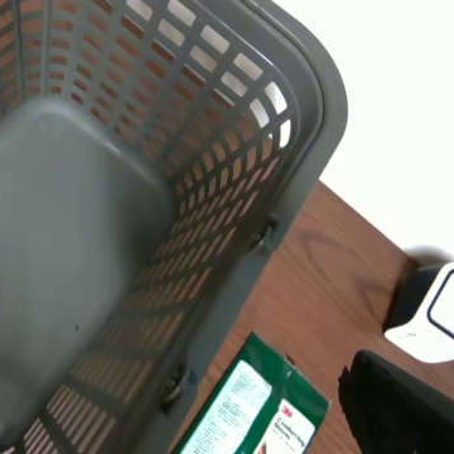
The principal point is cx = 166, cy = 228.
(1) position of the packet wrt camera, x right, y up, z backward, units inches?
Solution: (4.5, -8.6, -19.1)
